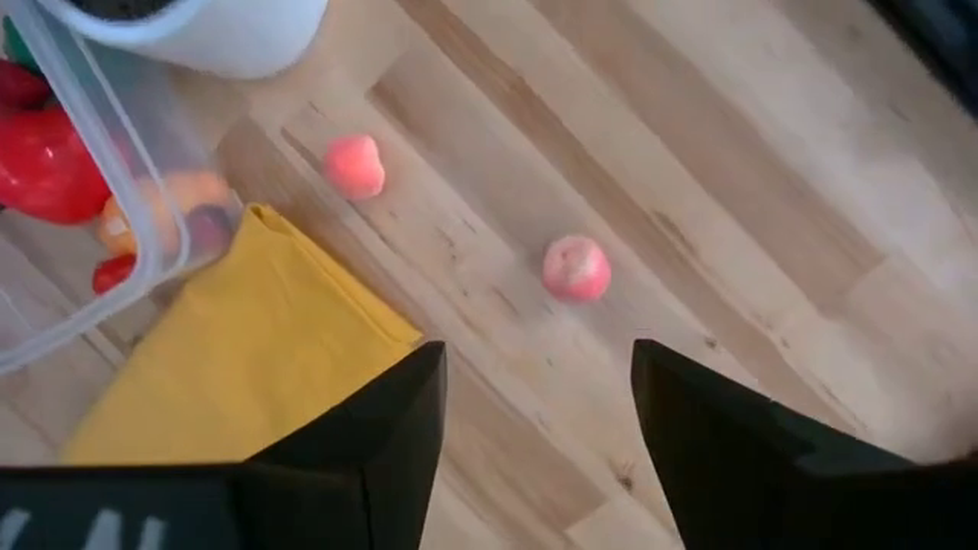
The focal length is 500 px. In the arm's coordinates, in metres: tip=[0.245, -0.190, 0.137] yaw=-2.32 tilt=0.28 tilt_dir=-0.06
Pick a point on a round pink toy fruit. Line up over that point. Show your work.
Round pink toy fruit: pixel (575, 260)
Where the gripper would land: (571, 281)
Gap right in the image ≈ 0.001 m
Gap up in the image ≈ 0.009 m
Image right, in the arm's axes = (cos(yaw), sin(yaw)) = (cos(-2.32), sin(-2.32)) = (-0.681, -0.732)
Image up, in the arm's axes = (-sin(yaw), cos(yaw)) = (0.732, -0.681)
Move = gap right × image right + gap up × image up = 0.001 × (-0.681, -0.732) + 0.009 × (0.732, -0.681) = (0.006, -0.007) m
Goal = tip + move = (0.245, -0.190) + (0.006, -0.007) = (0.251, -0.197) m
Distance to move = √(0.006² + (-0.007)²) = 0.009 m
Lined up to begin with (within 0.02 m)? 0.009 < 0.02, so yes
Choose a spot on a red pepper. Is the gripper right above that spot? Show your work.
Red pepper: pixel (52, 184)
Where the gripper would land: (571, 281)
Gap right in the image ≈ -0.245 m
Gap up in the image ≈ 0.045 m
Image right, in the arm's axes = (cos(yaw), sin(yaw)) = (cos(-2.32), sin(-2.32)) = (-0.681, -0.732)
Image up, in the arm's axes = (-sin(yaw), cos(yaw)) = (0.732, -0.681)
Move = gap right × image right + gap up × image up = -0.245 × (-0.681, -0.732) + 0.045 × (0.732, -0.681) = (0.200, 0.149) m
Goal = tip + move = (0.245, -0.190) + (0.200, 0.149) = (0.445, -0.041) m
Distance to move = √(0.200² + 0.149²) = 0.249 m
Lined up (within 0.02 m)? 0.249 ≥ 0.02, so no
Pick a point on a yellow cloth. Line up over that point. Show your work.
Yellow cloth: pixel (277, 336)
Where the gripper would land: (571, 281)
Gap right in the image ≈ -0.162 m
Gap up in the image ≈ -0.039 m
Image right, in the arm's axes = (cos(yaw), sin(yaw)) = (cos(-2.32), sin(-2.32)) = (-0.681, -0.732)
Image up, in the arm's axes = (-sin(yaw), cos(yaw)) = (0.732, -0.681)
Move = gap right × image right + gap up × image up = -0.162 × (-0.681, -0.732) + (-0.039) × (0.732, -0.681) = (0.082, 0.145) m
Goal = tip + move = (0.245, -0.190) + (0.082, 0.145) = (0.327, -0.045) m
Distance to move = √(0.082² + 0.145²) = 0.167 m
Lined up to begin with (within 0.02 m)? 0.167 ≥ 0.02, so no
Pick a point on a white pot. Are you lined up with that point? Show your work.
White pot: pixel (239, 38)
Where the gripper would land: (571, 281)
Gap right in the image ≈ -0.143 m
Gap up in the image ≈ 0.106 m
Image right, in the arm's axes = (cos(yaw), sin(yaw)) = (cos(-2.32), sin(-2.32)) = (-0.681, -0.732)
Image up, in the arm's axes = (-sin(yaw), cos(yaw)) = (0.732, -0.681)
Move = gap right × image right + gap up × image up = -0.143 × (-0.681, -0.732) + 0.106 × (0.732, -0.681) = (0.175, 0.032) m
Goal = tip + move = (0.245, -0.190) + (0.175, 0.032) = (0.420, -0.158) m
Distance to move = √(0.175² + 0.032²) = 0.178 m
Lined up (within 0.02 m)? 0.178 ≥ 0.02, so no
